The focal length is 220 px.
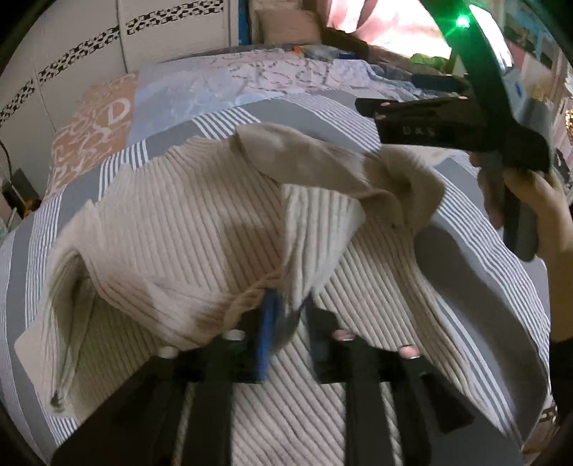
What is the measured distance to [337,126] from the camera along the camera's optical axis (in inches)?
12.24

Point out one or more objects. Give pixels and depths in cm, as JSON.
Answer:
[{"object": "cream ribbed sweater", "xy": [186, 229], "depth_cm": 18.3}, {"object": "sleeve cuff", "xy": [315, 233], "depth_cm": 13.2}]

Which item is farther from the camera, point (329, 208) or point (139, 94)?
point (139, 94)

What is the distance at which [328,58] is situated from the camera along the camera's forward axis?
57.60 inches

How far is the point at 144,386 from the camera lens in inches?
1.84

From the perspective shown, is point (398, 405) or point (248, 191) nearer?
point (398, 405)

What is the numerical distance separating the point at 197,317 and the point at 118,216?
0.494 feet

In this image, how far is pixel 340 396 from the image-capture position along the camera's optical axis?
4.44 inches

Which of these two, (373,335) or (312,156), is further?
(312,156)

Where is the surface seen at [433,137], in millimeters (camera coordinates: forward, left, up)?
(101, -88, 59)

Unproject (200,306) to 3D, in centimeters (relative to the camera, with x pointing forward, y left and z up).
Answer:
(14.5, 6.3, -5.1)

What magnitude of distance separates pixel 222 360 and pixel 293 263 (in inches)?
2.69

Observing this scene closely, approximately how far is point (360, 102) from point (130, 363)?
28.4cm

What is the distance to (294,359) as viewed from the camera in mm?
129

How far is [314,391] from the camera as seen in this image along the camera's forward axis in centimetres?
11.6

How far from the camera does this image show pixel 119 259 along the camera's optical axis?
16.1 centimetres

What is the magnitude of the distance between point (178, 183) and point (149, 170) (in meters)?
0.060

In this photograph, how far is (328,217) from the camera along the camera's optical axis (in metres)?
0.140
